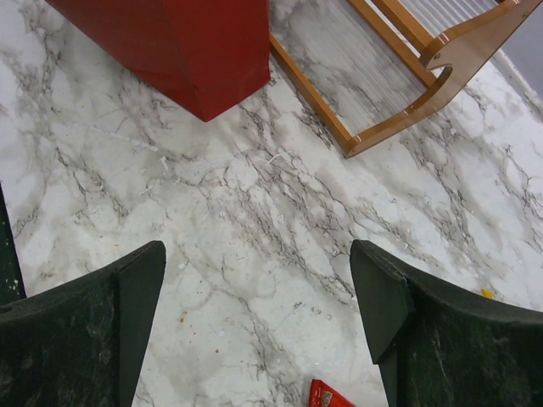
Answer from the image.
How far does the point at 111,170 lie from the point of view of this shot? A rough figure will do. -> 39 cm
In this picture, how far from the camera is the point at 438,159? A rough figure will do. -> 45 cm
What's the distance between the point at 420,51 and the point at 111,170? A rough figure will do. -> 35 cm
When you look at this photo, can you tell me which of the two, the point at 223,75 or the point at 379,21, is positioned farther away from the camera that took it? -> the point at 379,21
